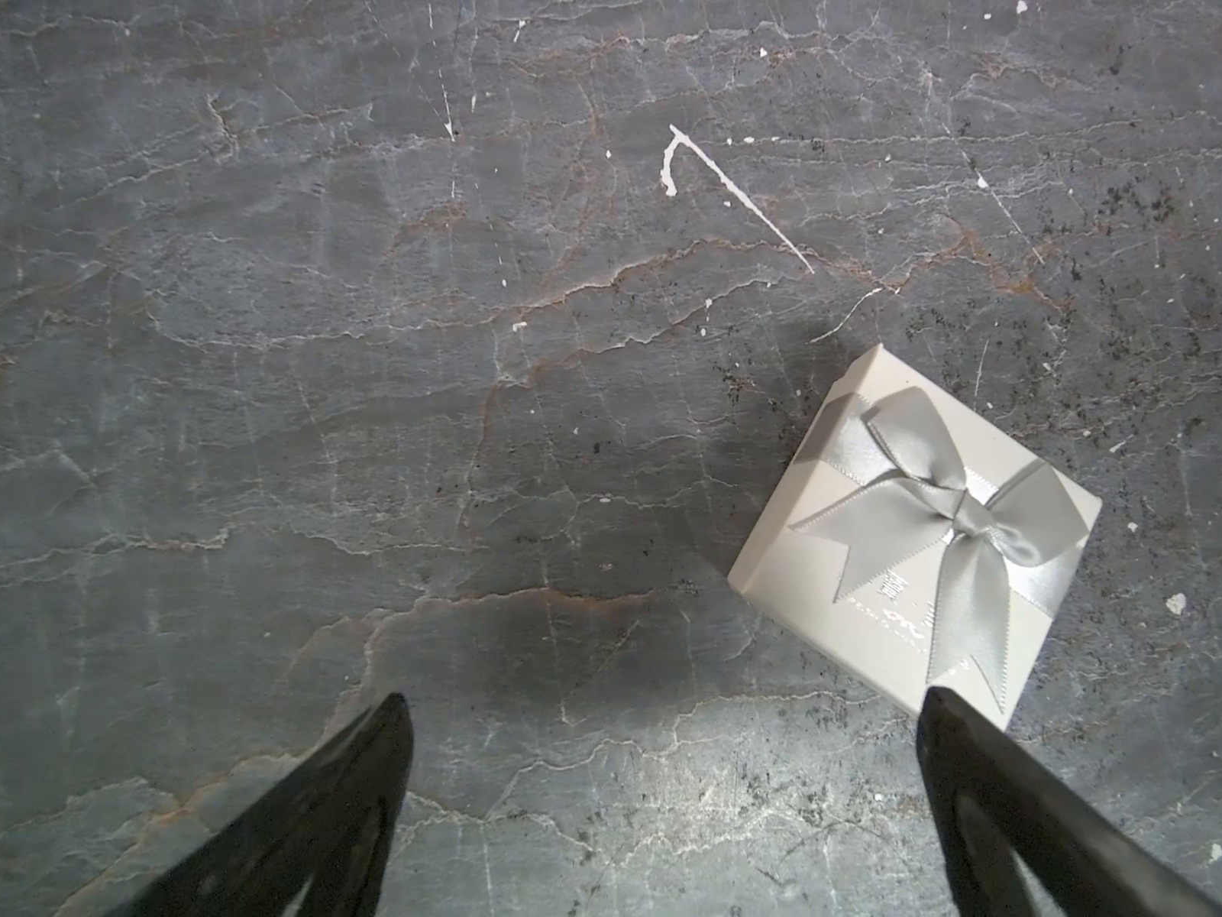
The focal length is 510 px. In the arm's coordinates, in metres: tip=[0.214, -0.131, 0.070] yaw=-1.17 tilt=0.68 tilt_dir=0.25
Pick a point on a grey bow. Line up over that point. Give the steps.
Grey bow: pixel (889, 444)
Where the gripper would land: (642, 659)
Gap right in the picture ≈ 0.062 m
Gap up in the picture ≈ 0.055 m
Picture right, in the arm's axes = (cos(yaw), sin(yaw)) = (cos(-1.17), sin(-1.17)) = (0.390, -0.921)
Picture up, in the arm's axes = (-sin(yaw), cos(yaw)) = (0.921, 0.390)
Move = gap right × picture right + gap up × picture up = 0.062 × (0.390, -0.921) + 0.055 × (0.921, 0.390) = (0.075, -0.036) m
Target = tip + move = (0.214, -0.131) + (0.075, -0.036) = (0.289, -0.167) m
Distance to move = √(0.075² + (-0.036)²) = 0.083 m
Lined up to begin with (within 0.02 m)? 0.083 ≥ 0.02, so no
